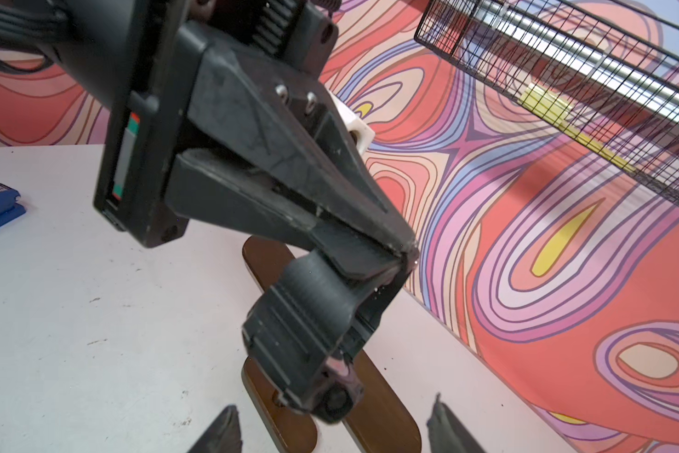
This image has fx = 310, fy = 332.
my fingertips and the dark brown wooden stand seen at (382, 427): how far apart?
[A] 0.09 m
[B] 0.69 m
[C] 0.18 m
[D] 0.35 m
C
